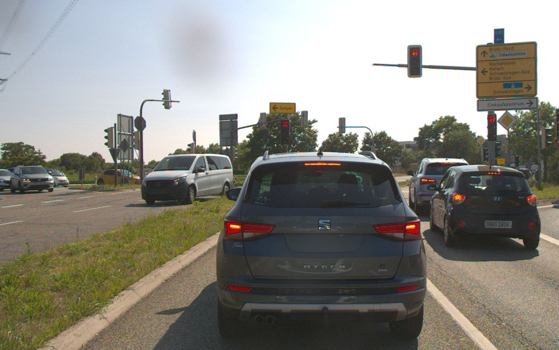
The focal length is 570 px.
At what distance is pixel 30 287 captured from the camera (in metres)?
6.29

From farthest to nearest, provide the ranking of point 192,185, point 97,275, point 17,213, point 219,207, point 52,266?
point 192,185
point 17,213
point 219,207
point 52,266
point 97,275

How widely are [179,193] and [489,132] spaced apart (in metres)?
27.8

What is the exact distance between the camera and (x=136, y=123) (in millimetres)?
37280

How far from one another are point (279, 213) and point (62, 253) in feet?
17.6

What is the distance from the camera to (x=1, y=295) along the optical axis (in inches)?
232

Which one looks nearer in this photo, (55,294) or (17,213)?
(55,294)

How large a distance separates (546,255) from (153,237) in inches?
270

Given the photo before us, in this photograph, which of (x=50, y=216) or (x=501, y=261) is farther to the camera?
(x=50, y=216)

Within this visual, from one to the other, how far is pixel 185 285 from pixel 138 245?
258cm

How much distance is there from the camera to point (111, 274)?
674 cm

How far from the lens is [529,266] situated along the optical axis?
27.4 ft

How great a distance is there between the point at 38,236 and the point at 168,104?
2986 centimetres

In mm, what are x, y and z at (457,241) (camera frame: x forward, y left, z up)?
(10389, -3274, -1169)

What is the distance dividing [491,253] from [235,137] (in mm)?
43944

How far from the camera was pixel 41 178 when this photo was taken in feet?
112

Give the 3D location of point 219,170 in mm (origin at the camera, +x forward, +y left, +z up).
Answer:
(23849, 2490, 180)

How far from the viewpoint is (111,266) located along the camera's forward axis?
7387 mm

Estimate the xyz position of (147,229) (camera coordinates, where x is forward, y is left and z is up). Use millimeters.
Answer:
(11187, 2572, -1007)

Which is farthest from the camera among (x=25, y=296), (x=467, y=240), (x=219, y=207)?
(x=219, y=207)

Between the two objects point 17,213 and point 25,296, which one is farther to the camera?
point 17,213

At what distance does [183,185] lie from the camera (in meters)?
21.2

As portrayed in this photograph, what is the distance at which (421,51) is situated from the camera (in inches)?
984
